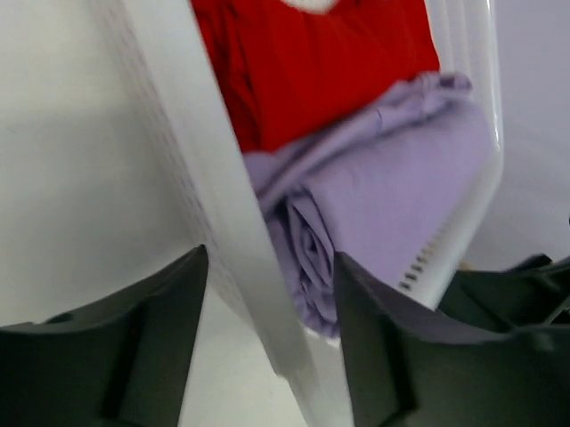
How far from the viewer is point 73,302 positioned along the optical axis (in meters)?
0.164

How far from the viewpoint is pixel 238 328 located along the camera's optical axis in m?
0.239

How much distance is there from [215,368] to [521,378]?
8.63 inches

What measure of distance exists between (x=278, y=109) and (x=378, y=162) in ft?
0.204

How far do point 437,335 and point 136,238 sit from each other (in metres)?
0.163

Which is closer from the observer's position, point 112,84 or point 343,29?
point 112,84

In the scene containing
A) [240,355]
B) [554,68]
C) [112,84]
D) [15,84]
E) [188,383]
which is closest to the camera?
[15,84]

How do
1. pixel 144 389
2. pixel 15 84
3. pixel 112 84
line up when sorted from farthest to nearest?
pixel 112 84
pixel 15 84
pixel 144 389

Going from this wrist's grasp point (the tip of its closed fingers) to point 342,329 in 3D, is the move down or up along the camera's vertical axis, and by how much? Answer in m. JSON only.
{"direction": "down", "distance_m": 0.022}

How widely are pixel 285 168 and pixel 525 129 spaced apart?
0.408 metres

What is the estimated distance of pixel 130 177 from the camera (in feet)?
0.598

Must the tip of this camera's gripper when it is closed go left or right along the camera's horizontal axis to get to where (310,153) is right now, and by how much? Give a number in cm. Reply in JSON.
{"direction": "right", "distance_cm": 2.0}

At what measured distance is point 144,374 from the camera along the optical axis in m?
0.083

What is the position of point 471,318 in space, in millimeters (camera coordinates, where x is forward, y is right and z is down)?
(247, 134, 73)

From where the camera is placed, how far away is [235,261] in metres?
0.113

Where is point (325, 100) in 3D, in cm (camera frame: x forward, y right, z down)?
(19.8, 2.4, -6.6)

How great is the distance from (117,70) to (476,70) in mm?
318

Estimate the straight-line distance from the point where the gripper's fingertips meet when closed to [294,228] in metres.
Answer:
0.027

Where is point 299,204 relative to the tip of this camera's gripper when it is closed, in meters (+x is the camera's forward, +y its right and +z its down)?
(0.016, 0.013, -0.023)

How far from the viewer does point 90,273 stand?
0.169 meters

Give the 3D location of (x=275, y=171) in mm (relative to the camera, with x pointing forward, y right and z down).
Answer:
(178, -4, -23)

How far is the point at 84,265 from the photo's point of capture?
0.167 m

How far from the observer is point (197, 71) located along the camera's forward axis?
0.316 ft

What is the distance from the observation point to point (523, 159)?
1.470ft

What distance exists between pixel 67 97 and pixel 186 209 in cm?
7.9

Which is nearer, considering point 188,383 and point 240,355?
point 188,383

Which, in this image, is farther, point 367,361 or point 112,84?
point 112,84
